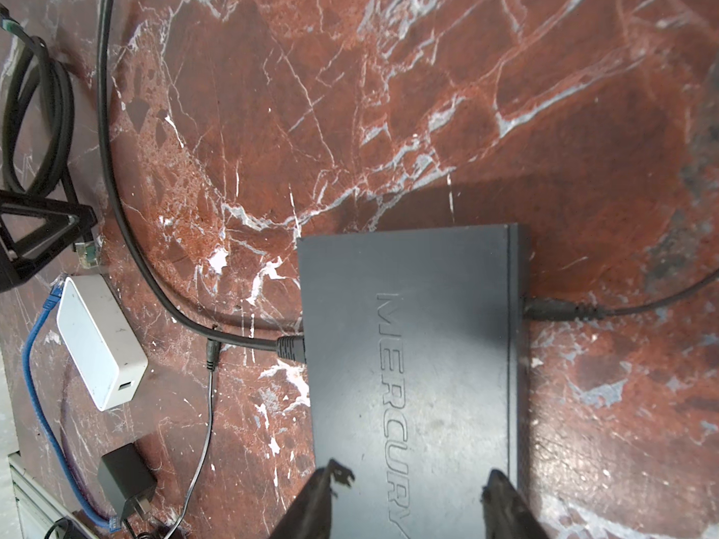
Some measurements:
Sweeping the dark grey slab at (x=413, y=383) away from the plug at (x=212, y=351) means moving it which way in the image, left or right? Right.
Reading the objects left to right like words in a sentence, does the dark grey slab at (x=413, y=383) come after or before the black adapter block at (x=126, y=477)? After.
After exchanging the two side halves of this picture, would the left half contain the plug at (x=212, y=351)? No.
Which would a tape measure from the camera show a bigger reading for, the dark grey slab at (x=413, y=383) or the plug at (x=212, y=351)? The plug.
